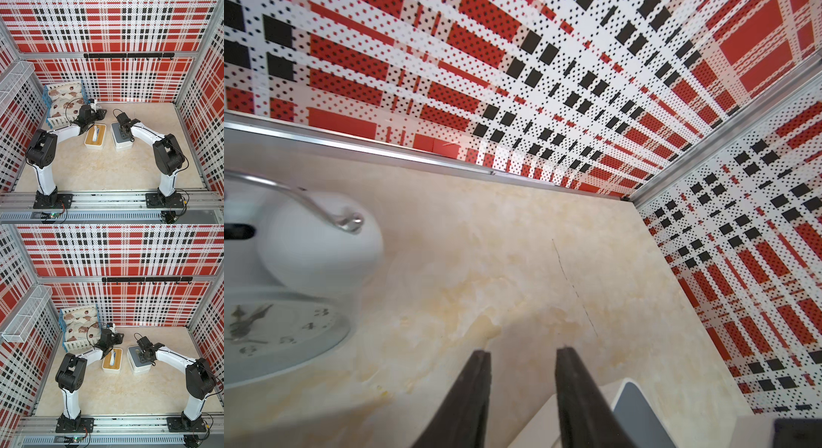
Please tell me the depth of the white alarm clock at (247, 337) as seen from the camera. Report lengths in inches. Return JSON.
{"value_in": 5.1}
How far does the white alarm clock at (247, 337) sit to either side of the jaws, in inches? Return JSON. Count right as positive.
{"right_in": -5.6}
